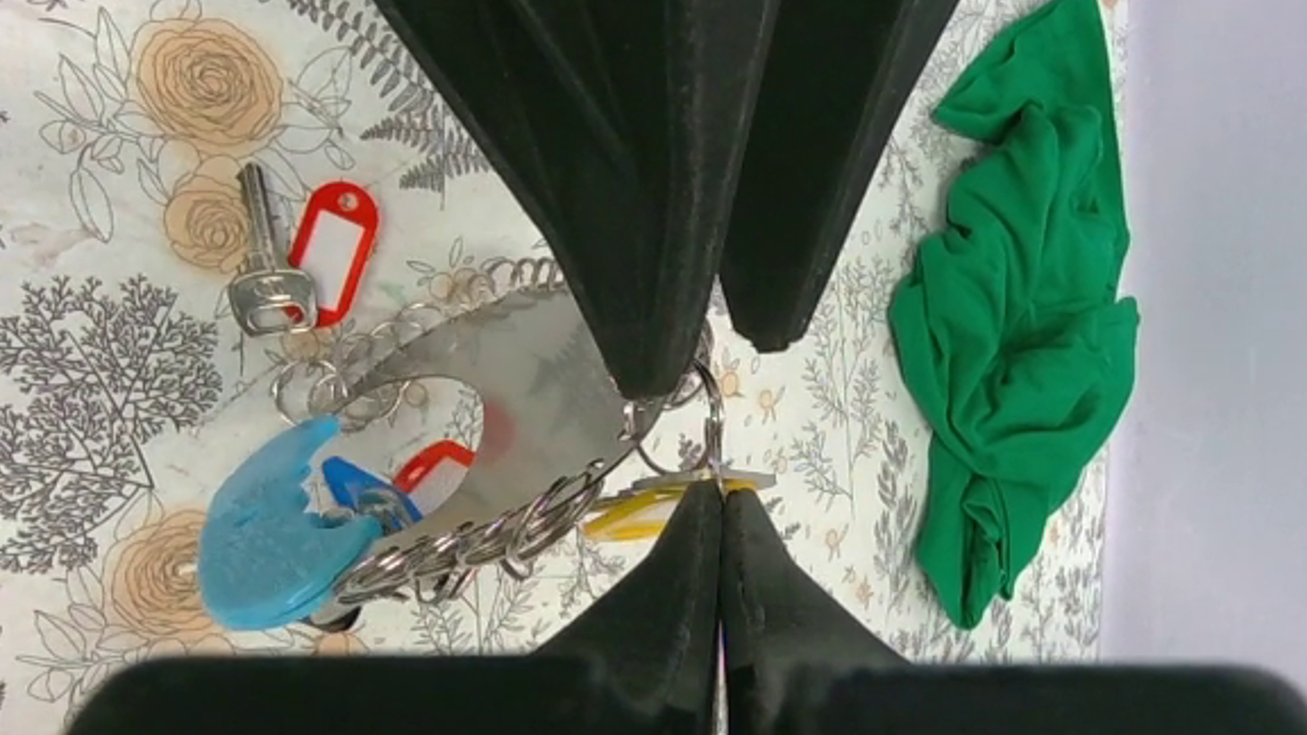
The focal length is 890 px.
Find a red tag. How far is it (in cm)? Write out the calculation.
Position in the image: (334, 246)
Edges: (316, 290), (355, 184)
Span in pixels = √((355 - 316)² + (290 - 184)²) = 113 px
Real span ≈ 3.7 cm
Distance = focal length × real span / span in pixels = 890 × 3.7 / 113 = 29.1 cm
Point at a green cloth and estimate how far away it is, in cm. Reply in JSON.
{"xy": [1015, 327], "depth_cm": 49.7}
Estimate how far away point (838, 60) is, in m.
0.124
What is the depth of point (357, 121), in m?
0.288
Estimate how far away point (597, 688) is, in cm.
3.8
